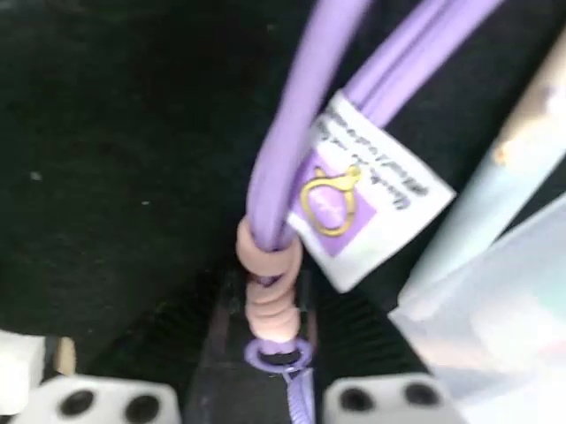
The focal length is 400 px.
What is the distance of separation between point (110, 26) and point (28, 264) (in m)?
0.090

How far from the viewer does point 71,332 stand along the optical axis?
15.9cm

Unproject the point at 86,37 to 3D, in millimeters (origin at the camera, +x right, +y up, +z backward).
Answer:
(-38, 34, -80)

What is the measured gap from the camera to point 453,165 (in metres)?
0.104

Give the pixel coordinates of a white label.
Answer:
(371, 208)

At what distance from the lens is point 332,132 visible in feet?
0.302

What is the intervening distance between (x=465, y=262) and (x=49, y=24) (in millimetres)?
122

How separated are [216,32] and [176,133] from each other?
26 mm

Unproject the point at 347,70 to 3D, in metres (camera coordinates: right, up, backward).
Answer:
(0.015, 0.030, -0.089)

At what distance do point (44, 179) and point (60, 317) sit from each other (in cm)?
7.0

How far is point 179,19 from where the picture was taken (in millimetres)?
79

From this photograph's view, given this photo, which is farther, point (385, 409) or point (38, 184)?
point (38, 184)

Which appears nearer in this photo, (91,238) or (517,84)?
(517,84)

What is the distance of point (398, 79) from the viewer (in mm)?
84

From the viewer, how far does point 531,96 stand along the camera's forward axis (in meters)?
0.088

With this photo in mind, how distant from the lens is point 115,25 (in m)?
0.079

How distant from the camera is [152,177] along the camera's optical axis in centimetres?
10.4
